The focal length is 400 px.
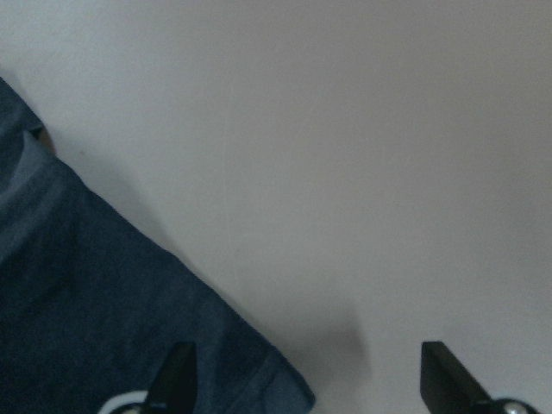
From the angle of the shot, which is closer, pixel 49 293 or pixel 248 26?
pixel 49 293

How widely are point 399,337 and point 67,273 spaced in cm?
13.8

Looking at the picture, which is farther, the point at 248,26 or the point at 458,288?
the point at 248,26

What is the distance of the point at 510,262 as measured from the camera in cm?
17.0

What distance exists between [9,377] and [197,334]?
2.81 inches

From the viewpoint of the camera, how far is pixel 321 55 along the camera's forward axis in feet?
0.67

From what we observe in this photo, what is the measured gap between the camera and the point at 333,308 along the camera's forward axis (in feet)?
0.54

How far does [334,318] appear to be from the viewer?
0.536 feet

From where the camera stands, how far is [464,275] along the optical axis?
0.17 m

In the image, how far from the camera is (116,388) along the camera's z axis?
15.5 centimetres

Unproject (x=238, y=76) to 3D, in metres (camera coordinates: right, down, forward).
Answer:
(-0.020, -0.066, 0.204)

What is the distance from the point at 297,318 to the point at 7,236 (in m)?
0.12

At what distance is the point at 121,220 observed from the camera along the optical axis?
176 millimetres

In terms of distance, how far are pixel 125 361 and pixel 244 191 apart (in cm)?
8.5

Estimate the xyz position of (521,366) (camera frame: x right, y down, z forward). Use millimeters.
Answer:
(98, 65, 159)

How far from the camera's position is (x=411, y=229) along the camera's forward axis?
0.571 ft

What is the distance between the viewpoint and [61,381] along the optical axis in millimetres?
153

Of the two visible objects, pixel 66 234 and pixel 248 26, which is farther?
pixel 248 26

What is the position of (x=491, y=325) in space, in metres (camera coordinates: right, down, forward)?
(0.088, 0.049, 0.163)

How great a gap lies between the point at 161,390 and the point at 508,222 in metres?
0.15

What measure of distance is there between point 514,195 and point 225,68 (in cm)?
15.1
